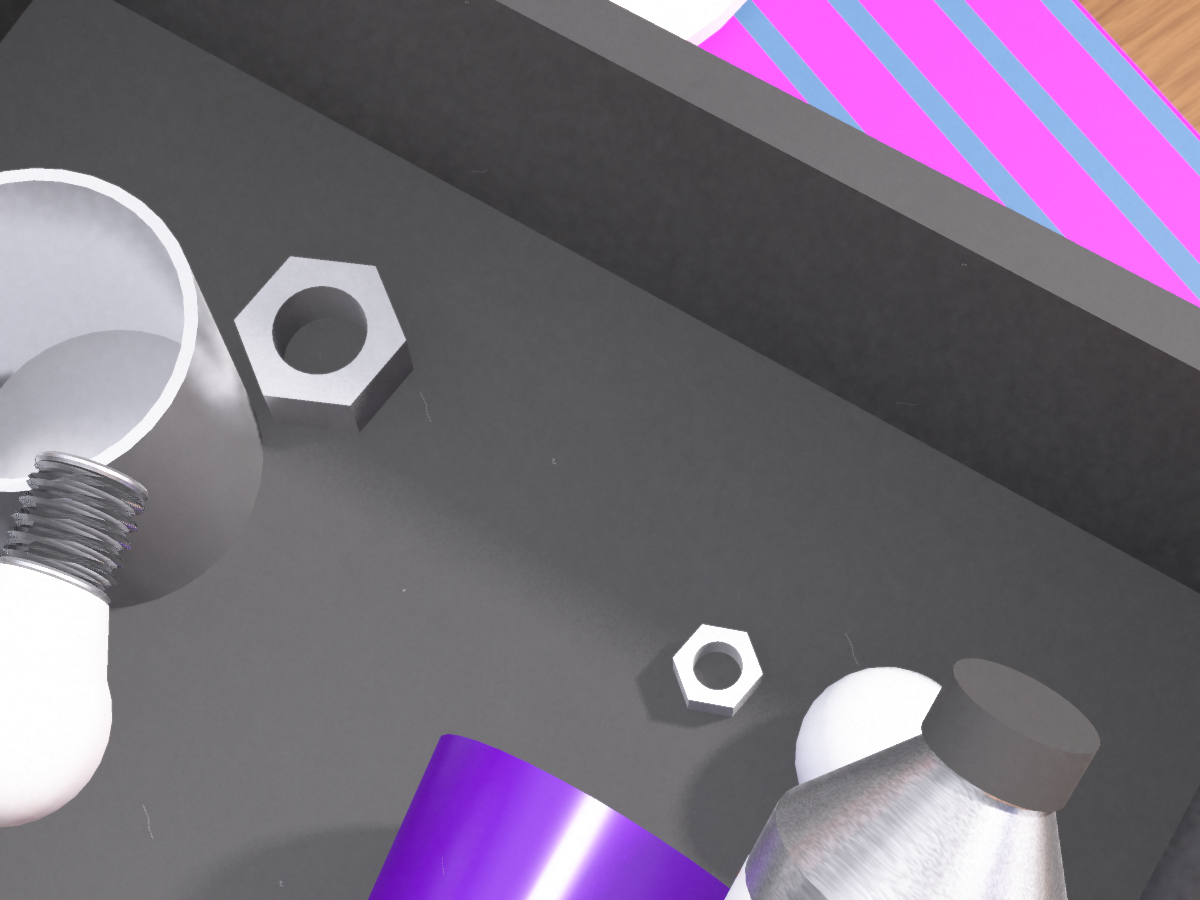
Judging from the image, how far is the nut at pixel column 304, row 304 from the spot at pixel column 1082, row 237 (centimeters)? Number only.
=> 20.6
Distance of the nut at pixel column 304, row 304 from the lens (centimeters)? Number only.
=> 62.3
Which one is deeper in the image, the bulb at pixel column 58, row 630 or the spot at pixel column 705, row 281?
=> spot at pixel column 705, row 281
camera to the spot at pixel column 1082, row 237 distance pls
Report lengths in centimeters. Number only.
=> 64.0
How much distance separates the camera from the spot at pixel column 929, row 156 (centimeters)? Number only.
=> 65.0
Work out how far the spot at pixel column 80, row 543 is from the camera's viewpoint. Report lengths in centimeters. Number only.
=> 50.0
Say whether the spot at pixel column 818, row 98 is located less than 100 cm from the camera that shot this.
=> yes
Depth reading at the spot at pixel column 485, row 788 (centimeters)? Number only.
=> 50.8
